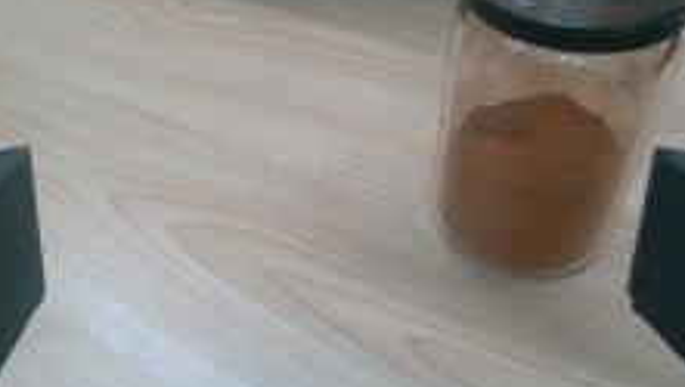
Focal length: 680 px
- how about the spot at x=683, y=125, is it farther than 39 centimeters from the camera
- no
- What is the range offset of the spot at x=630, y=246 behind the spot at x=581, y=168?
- 4.8 centimeters
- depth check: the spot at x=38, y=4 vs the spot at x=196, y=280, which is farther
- the spot at x=38, y=4
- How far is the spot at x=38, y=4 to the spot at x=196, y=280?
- 21.7 centimeters
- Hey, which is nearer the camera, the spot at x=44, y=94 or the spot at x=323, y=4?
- the spot at x=44, y=94
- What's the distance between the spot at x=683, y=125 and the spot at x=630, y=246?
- 7.9 centimeters
